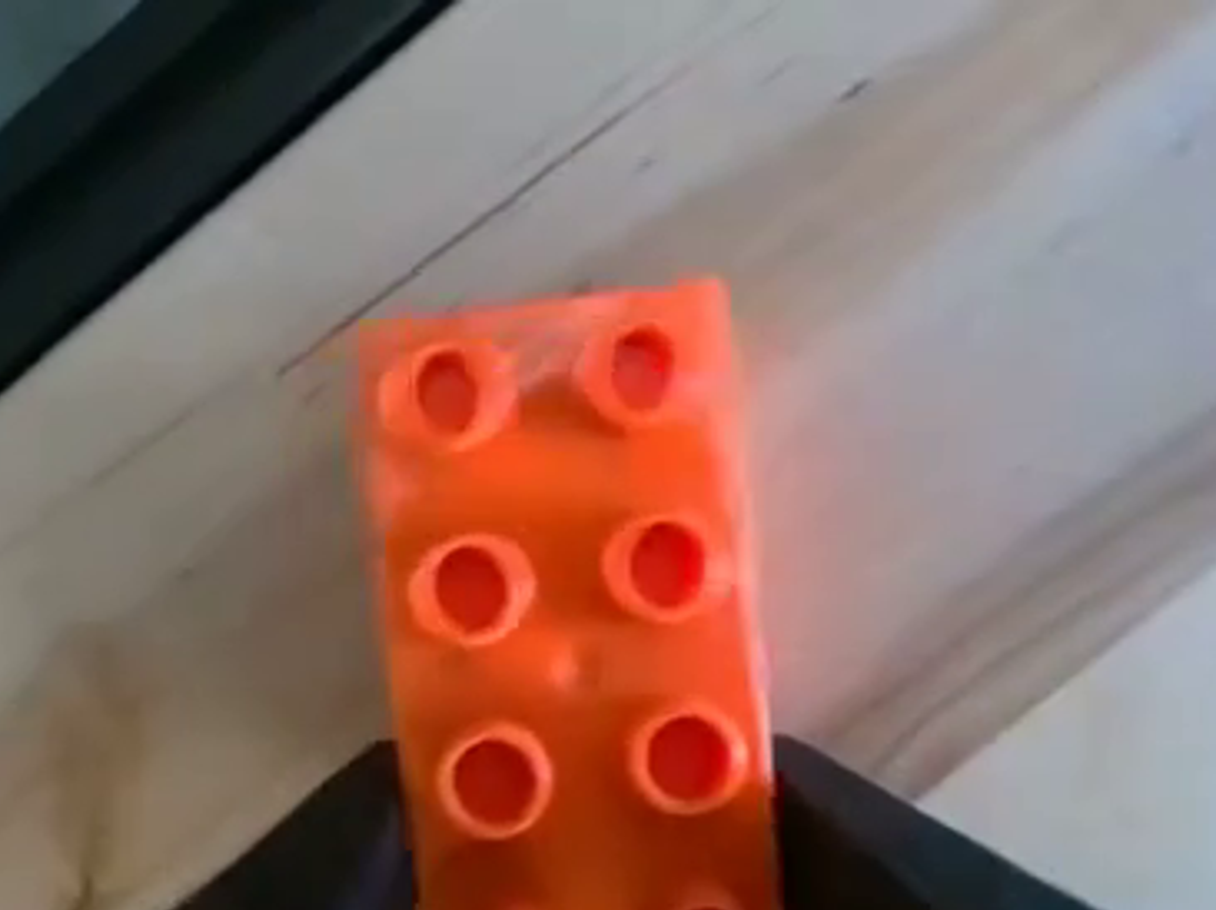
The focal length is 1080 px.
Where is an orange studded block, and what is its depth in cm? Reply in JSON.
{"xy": [549, 410], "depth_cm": 9.2}
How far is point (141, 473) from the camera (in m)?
0.113
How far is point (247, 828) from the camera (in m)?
0.114
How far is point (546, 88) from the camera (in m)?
0.110
